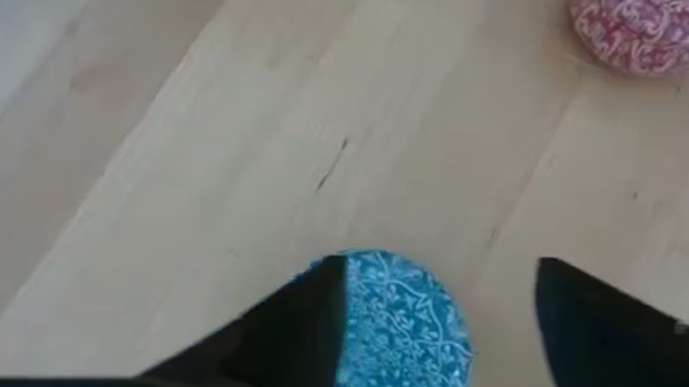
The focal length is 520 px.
**Depth of the surface at (553,180) from the viewer (mm)?**
193 mm

**Please tell me the depth of the surface at (595,97) as seen from the camera. (in mm)**
198 mm

**Is distance camera to the surface at (252,129) smaller than 100 mm? Yes or no?**
no

**Estimate how far the surface at (628,224) lies from the surface at (631,26) in the physical scene. (in mm)**
72 mm

**Could you estimate how far the surface at (347,182) is from the camera (mm)?**
199 mm

